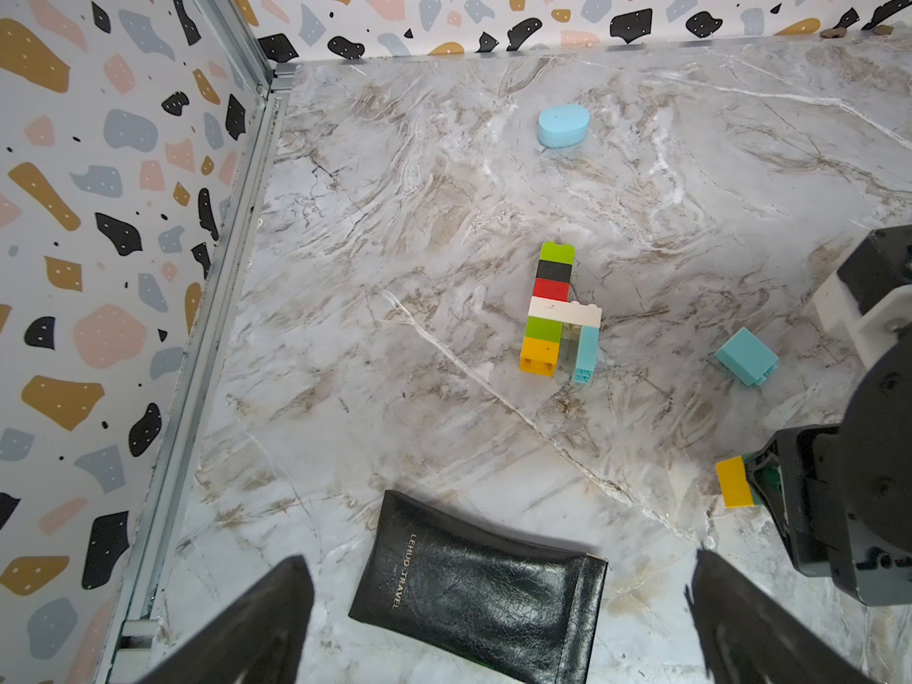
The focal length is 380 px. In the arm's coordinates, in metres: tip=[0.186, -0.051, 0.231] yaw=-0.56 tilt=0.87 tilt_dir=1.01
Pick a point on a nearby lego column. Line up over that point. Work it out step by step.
Nearby lego column: pixel (551, 308)
Where the gripper would land: (501, 543)
Offset right in the image ≈ 0.045 m
Offset up in the image ≈ 0.180 m
Image right, in the arm's axes = (cos(yaw), sin(yaw)) = (cos(-0.56), sin(-0.56)) = (0.847, -0.531)
Image up, in the arm's axes = (-sin(yaw), cos(yaw)) = (0.531, 0.847)
Move = offset right · image right + offset up · image up = 0.045 · (0.847, -0.531) + 0.180 · (0.531, 0.847) = (0.134, 0.129) m
Goal = tip + move = (0.186, -0.051) + (0.134, 0.129) = (0.320, 0.078) m
Distance to move = √(0.134² + 0.129²) = 0.186 m
Lined up before the move (within 0.02 m)? 0.186 ≥ 0.02, so no
